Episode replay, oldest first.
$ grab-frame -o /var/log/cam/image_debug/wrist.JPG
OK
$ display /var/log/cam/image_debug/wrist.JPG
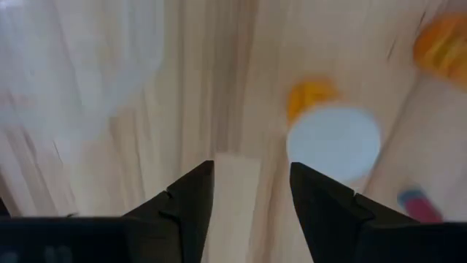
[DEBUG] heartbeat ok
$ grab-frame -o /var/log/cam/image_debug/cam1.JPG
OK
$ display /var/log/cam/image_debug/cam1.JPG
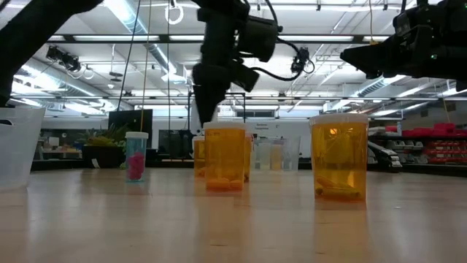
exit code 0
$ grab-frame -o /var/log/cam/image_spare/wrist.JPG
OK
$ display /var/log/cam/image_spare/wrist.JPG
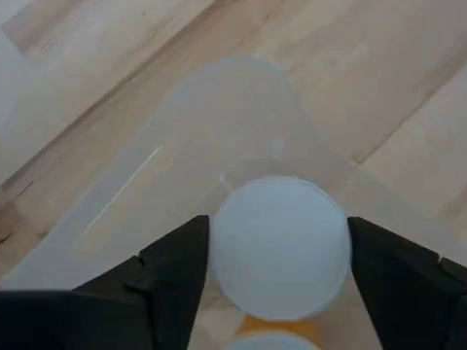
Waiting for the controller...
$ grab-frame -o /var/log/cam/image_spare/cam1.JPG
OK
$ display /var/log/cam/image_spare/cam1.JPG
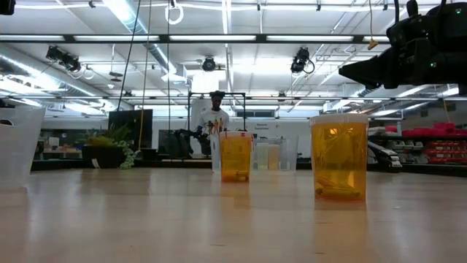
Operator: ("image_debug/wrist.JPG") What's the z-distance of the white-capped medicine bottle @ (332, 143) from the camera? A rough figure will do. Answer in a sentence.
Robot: The white-capped medicine bottle @ (332, 143) has a depth from the camera of 12 centimeters.
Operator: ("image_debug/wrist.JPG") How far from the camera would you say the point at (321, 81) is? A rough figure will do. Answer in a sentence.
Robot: The camera sees the point at (321, 81) at a depth of 17 centimeters.
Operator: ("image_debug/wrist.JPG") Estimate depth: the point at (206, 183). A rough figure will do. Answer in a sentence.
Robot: The camera sees the point at (206, 183) at a depth of 8 centimeters.
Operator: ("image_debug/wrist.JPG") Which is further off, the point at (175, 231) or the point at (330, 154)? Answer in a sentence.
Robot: Comparing the point at (175, 231) with the point at (330, 154), the object at greater depth is the point at (330, 154).
